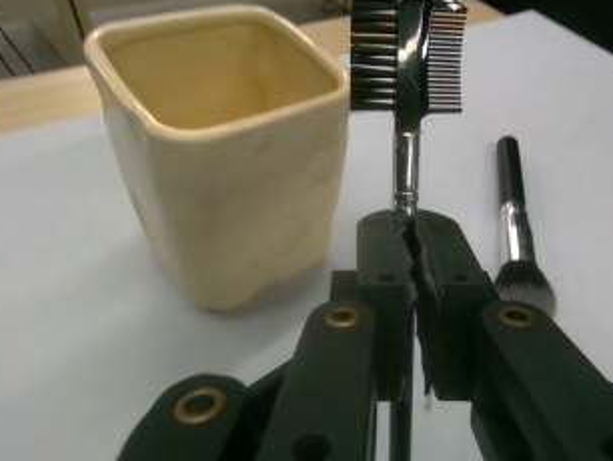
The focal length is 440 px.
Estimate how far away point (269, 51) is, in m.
0.200
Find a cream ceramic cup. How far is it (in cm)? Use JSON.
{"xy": [223, 89], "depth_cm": 20.8}
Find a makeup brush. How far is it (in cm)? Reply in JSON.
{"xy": [523, 285], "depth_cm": 22.1}
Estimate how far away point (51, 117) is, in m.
0.313
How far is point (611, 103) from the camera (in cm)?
42.0
